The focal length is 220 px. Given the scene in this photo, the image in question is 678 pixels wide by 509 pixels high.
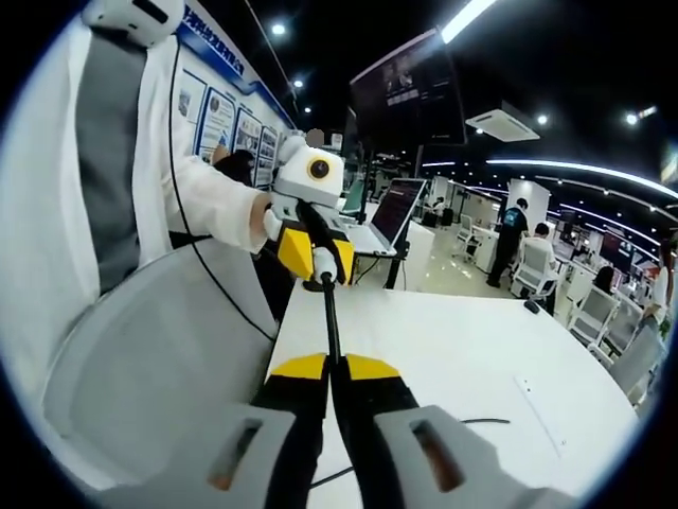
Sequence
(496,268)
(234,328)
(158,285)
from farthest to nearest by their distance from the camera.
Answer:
(496,268) → (234,328) → (158,285)

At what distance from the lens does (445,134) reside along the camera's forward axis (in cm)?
49.5

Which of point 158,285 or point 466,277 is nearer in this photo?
point 158,285

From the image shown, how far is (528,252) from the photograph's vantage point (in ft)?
6.521

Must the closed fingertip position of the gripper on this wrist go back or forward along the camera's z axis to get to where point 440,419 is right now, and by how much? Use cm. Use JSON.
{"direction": "back", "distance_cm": 7.5}

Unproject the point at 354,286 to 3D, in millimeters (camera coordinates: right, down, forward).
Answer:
(56, 104, 753)

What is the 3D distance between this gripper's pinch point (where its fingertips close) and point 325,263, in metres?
0.075

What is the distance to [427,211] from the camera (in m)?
5.358

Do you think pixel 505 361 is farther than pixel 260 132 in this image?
No

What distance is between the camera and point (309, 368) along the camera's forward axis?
0.296 ft

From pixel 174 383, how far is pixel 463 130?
0.753 m

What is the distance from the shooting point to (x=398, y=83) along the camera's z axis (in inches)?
22.11

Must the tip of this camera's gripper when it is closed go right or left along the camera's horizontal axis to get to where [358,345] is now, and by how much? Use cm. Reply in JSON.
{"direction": "right", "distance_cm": 4.3}

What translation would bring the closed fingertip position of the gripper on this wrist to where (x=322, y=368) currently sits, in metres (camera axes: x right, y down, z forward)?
(-0.011, -0.011, -0.033)

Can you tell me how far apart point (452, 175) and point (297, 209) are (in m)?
5.967

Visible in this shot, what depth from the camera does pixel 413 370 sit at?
41.2cm

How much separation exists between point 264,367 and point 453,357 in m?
0.435

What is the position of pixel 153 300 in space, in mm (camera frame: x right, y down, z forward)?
(-226, 55, 201)

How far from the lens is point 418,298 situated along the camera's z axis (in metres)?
0.733

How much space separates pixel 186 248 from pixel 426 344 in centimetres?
55.1

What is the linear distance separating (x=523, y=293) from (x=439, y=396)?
3168 mm

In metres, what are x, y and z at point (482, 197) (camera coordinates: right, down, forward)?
(3.848, -1.550, 4.902)

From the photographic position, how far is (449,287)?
281.1 centimetres

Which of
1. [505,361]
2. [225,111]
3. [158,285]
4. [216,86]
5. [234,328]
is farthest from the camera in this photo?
[225,111]

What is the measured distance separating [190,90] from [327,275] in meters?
2.274

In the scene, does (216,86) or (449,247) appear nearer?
(216,86)

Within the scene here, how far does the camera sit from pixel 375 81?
66.6 centimetres
